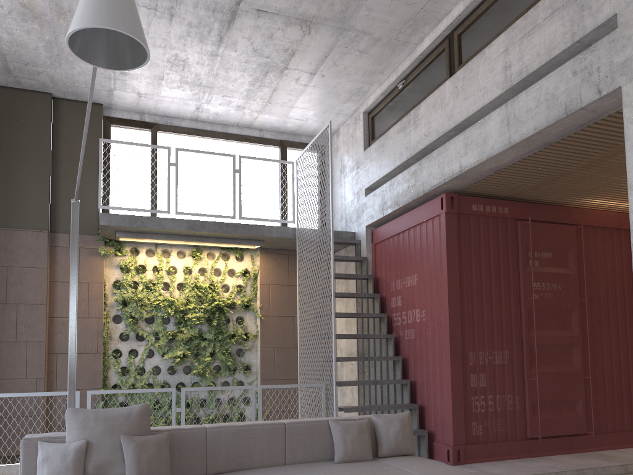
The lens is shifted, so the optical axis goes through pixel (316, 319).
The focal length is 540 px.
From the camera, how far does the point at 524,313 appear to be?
6.52 m

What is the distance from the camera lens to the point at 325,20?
6136mm

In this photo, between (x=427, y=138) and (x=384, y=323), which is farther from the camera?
(x=384, y=323)

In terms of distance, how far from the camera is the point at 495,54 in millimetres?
5298

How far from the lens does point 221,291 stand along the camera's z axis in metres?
8.53

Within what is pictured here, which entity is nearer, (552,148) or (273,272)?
(552,148)

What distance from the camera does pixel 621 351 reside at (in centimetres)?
709

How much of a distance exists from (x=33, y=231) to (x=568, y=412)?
24.3 feet

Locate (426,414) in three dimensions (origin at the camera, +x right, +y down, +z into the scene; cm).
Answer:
(134, 116, 661)

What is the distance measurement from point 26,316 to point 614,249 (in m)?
7.91

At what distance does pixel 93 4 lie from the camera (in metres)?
2.88

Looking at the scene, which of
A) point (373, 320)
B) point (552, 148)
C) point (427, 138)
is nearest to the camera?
point (552, 148)

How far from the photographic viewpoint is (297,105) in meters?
8.16

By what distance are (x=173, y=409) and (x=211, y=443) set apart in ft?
6.80

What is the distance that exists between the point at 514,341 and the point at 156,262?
17.1ft

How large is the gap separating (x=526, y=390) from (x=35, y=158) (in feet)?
23.6

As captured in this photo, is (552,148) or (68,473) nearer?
(68,473)

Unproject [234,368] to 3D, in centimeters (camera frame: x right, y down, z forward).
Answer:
(-128, 77, 846)

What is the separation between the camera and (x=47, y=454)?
3579 mm

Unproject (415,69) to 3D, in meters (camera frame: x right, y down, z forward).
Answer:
(1.26, -3.17, 6.88)

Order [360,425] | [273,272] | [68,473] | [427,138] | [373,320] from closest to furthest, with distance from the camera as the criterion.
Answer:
[68,473], [360,425], [427,138], [373,320], [273,272]

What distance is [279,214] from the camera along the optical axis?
9.01m

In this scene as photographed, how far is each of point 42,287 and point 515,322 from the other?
622 cm
